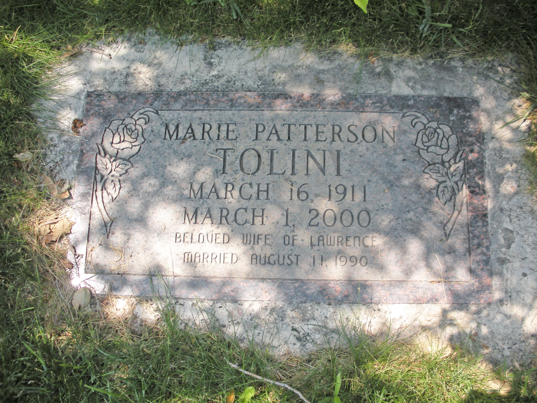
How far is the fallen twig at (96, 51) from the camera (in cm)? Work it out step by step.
Edges: (84, 47), (111, 57)
Real span ≈ 4.7 cm
Span in the image = √((111 - 84)² + (57 - 47)²) = 29 px
Focal length ≈ 540 px
Distance = focal length × real span / span in the image = 540 × 4.7 / 29 = 87.5 cm
